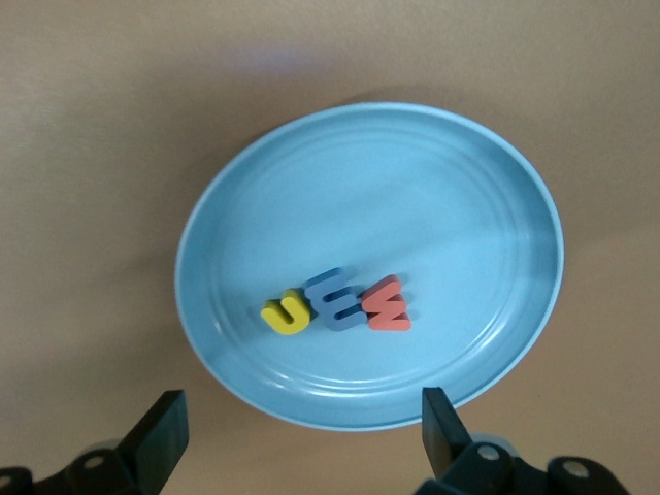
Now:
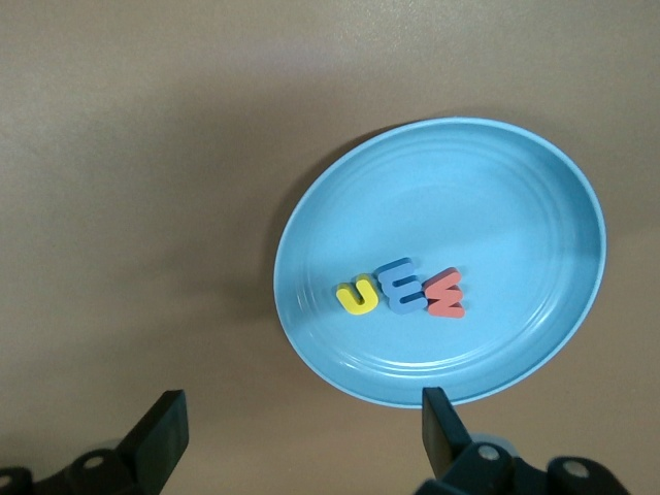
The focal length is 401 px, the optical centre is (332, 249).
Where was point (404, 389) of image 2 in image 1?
[356, 409]
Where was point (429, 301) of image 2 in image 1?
[368, 315]
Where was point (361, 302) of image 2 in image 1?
[290, 321]
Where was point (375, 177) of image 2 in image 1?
[286, 180]
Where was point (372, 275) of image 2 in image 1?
[300, 290]
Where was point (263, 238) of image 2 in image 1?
[170, 257]
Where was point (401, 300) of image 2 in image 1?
[336, 316]
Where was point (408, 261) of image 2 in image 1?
[338, 272]
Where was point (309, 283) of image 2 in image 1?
[228, 303]
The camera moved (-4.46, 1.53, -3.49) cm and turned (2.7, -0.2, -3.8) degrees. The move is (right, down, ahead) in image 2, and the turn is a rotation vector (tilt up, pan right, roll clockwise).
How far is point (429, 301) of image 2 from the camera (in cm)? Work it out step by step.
Same point in image 1: (368, 315)
Lens distortion: small
With the camera's turn undone = (368, 315) rotated by (-2.7, 0.2, 3.8) degrees = (365, 337)
Parallax in x = 365 - 429 = -64 px
Pixels from centre = 365 - 332 = 33 px
Depth = (focal length * move right - pixels from centre * move ahead) / parallax = (401 * (-4.46) - 33 * (-3.49)) / (-64) = (-1788.46 - (-115.17)) / (-64) = -1673.29 / (-64) = 26.1 cm
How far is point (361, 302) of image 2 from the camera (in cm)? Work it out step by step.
Same point in image 1: (290, 321)
Lens distortion: small
With the camera's turn undone = (290, 321) rotated by (-2.7, 0.2, 3.8) degrees = (286, 338)
Parallax in x = 286 - 361 = -75 px
Pixels from centre = 286 - 332 = -46 px
Depth = (focal length * move right - pixels from centre * move ahead) / parallax = (401 * (-4.46) - (-46) * (-3.49)) / (-75) = (-1788.46 - 160.54) / (-75) = -1949 / (-75) = 26.0 cm
